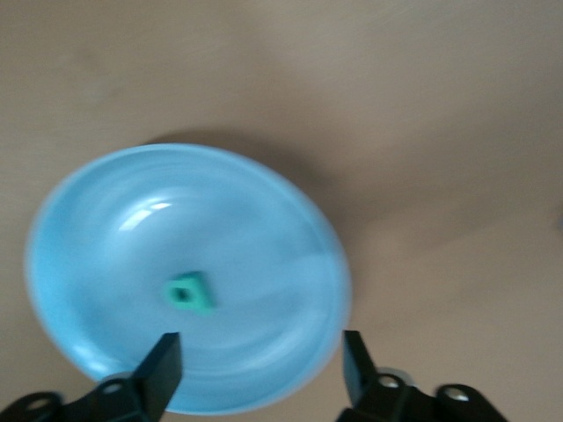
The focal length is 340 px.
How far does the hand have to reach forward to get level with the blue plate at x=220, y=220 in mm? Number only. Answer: 56
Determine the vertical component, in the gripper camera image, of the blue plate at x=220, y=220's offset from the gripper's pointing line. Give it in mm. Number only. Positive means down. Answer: -54
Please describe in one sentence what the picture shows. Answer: The picture shows a blue plate holding a small green piece on a plain beige surface, with two black gripper fingers visible at the bottom edge.
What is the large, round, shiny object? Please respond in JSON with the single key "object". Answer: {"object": "blue plate"}
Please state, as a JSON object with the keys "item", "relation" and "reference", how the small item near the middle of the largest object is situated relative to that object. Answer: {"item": "small green block", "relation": "on", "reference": "blue plate"}
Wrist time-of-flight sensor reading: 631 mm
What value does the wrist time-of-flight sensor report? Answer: The wrist time-of-flight sensor reports 631 mm.
